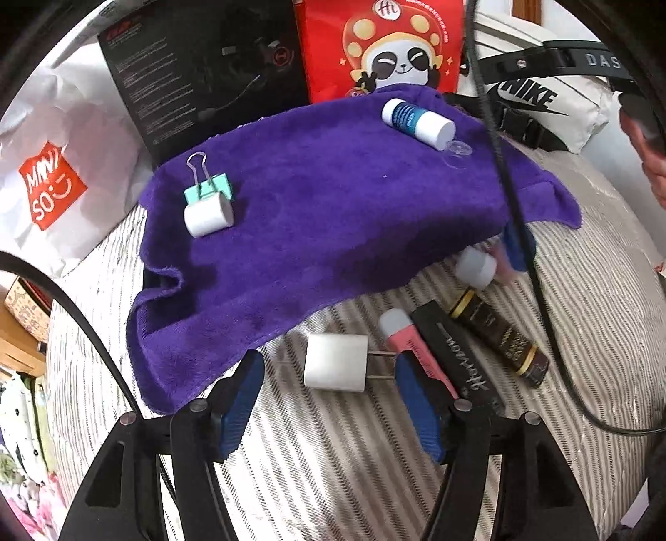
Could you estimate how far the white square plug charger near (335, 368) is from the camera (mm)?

approximately 112 mm

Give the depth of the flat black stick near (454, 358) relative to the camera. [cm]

approximately 11.8 cm

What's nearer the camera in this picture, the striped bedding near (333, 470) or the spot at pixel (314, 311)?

the striped bedding near (333, 470)

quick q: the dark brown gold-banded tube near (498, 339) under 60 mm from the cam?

nope

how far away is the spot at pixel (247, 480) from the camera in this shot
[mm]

approximately 107 mm

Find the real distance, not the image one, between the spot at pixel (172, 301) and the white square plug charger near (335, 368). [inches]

approximately 4.3 in

